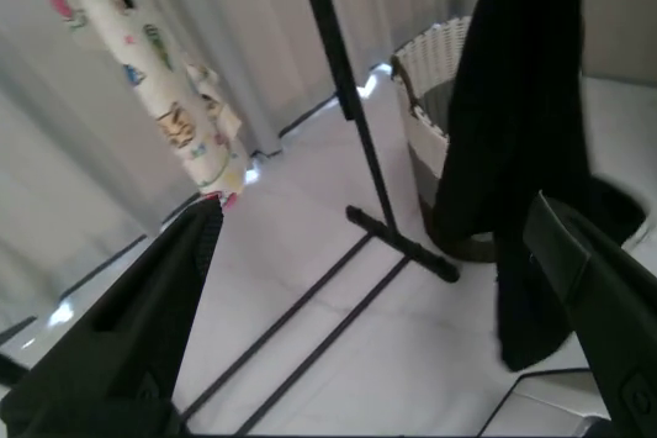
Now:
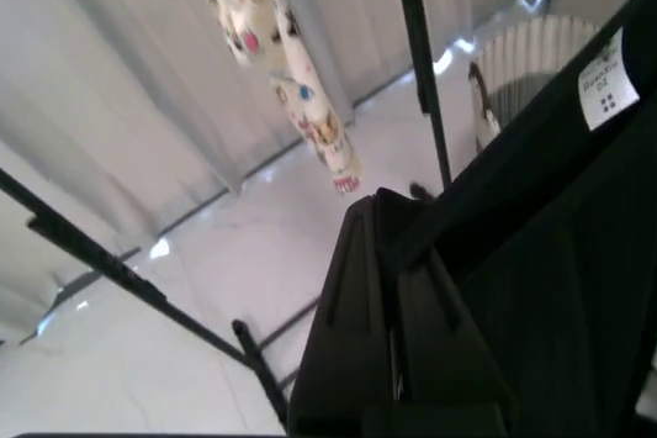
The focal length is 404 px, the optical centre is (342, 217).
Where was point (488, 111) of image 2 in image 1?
[417, 108]
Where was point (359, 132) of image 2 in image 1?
[287, 160]
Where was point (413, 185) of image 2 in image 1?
[349, 208]
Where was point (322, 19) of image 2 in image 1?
[234, 43]
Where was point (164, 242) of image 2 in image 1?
[67, 305]
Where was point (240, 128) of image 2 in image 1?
[153, 166]
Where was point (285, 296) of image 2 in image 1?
[214, 351]
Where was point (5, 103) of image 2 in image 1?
out of view
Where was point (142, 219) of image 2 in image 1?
[37, 280]
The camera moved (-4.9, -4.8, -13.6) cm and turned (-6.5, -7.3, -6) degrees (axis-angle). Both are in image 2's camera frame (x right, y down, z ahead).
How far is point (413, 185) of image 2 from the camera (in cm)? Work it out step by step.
In image 1: (349, 208)
Lens distortion: small
Corrected for the turn = (349, 208) rotated by (6.5, 7.3, 6) degrees = (405, 165)
Parallax in y = 165 - 185 = -20 px
Pixels from centre = 165 - 217 = -52 px
Depth = (focal length × move down - pixels from centre × move ahead) / parallax = (404 × (-4.8) - (-52) × (-13.6)) / (-20) = (-1939.2 - 707.2) / (-20) = -2646.4 / (-20) = 132.3 cm
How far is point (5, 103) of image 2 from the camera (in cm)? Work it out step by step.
In image 1: out of view, so can't triangulate
Depth ≈ 109.5 cm
